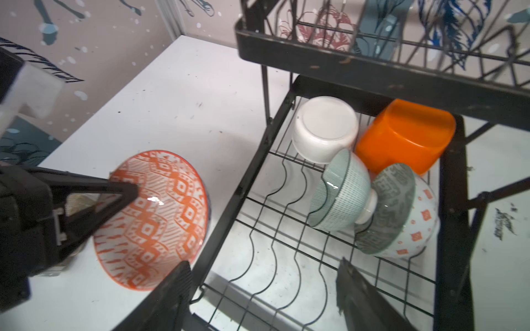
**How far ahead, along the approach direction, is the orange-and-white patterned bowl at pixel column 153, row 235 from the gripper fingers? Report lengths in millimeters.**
90 millimeters.

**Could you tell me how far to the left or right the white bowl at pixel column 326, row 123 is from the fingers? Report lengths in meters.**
Right: 0.10 meters.

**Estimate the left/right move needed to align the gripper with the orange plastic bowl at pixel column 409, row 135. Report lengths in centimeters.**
Right: 20 centimeters.

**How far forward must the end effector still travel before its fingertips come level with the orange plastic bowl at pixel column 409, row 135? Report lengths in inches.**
7 inches.

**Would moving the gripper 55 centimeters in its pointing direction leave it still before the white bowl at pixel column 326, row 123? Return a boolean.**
False

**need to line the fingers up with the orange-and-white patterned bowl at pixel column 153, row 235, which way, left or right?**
Left.

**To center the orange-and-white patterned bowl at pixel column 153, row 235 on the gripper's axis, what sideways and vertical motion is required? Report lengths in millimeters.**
Left: 120 millimeters, then down: 72 millimeters.

